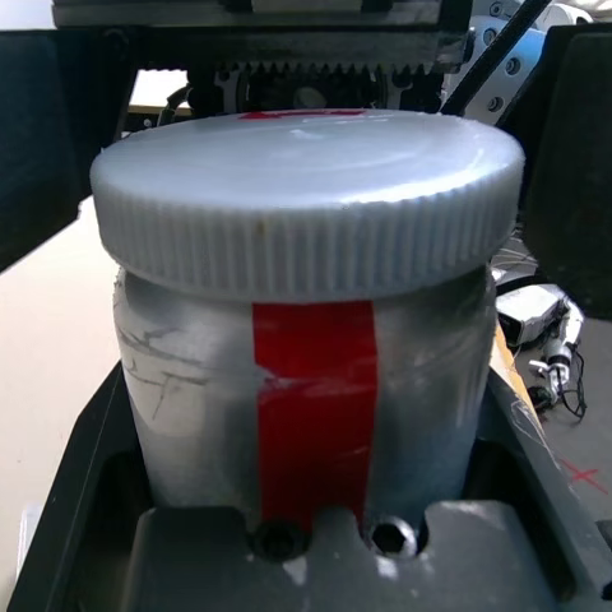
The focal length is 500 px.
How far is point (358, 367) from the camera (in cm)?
6.3
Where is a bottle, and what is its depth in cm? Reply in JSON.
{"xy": [307, 384], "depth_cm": 6.3}
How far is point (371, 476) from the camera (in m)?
0.071
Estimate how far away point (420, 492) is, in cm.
7.5
